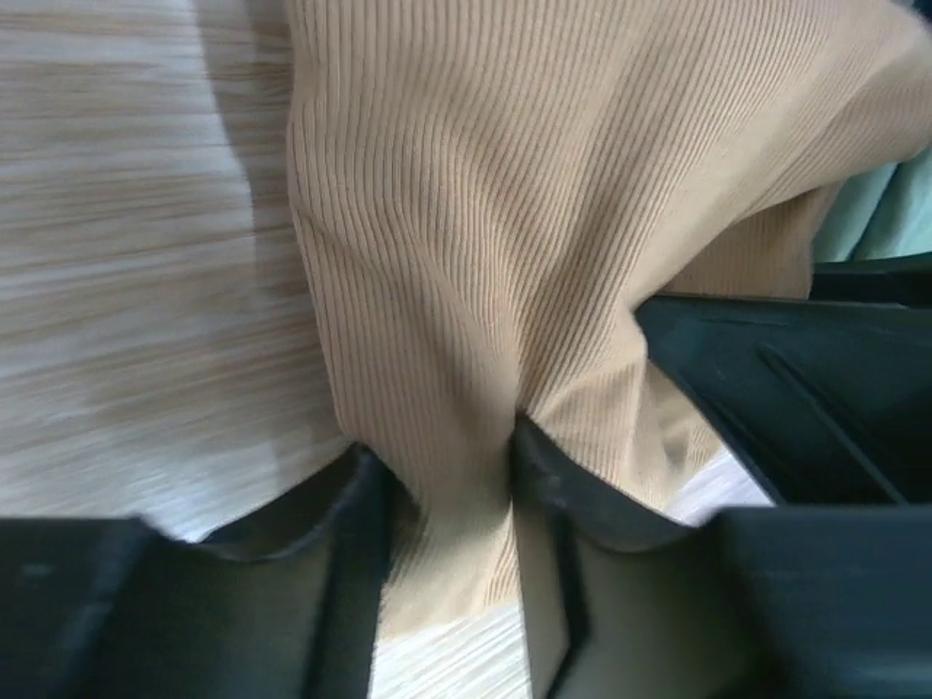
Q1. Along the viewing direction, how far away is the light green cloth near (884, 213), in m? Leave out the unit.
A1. 0.206

